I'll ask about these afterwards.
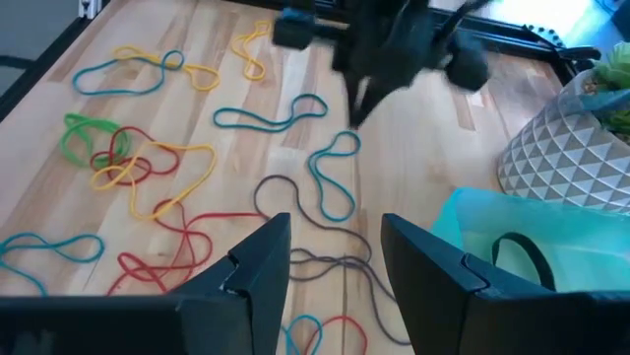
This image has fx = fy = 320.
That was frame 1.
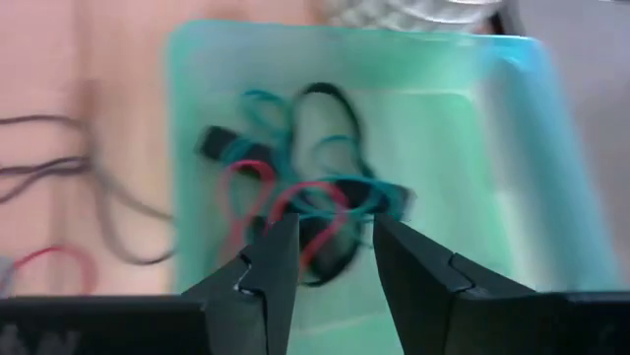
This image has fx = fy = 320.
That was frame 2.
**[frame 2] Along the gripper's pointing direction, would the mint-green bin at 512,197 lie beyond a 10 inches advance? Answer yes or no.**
No

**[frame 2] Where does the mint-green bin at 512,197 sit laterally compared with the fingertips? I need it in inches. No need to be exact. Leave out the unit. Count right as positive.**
6

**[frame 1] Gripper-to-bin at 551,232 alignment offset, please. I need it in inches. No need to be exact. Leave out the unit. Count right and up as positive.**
9, -4

